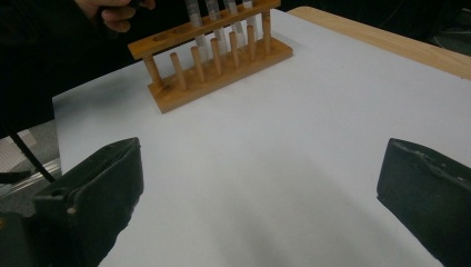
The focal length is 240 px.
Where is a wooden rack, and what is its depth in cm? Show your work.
Pixel: (197, 80)
Edge pixels: (151, 76), (270, 29)
Span in pixels = sqrt((270 - 151)^2 + (76 - 29)^2) = 128 px
Actual span ≈ 20.4 cm
Depth = focal length * actual span / span in pixels = 240 * 20.4 / 128 = 38.2 cm
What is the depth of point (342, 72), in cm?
36.5
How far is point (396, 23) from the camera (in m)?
1.304
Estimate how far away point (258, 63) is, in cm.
38.9
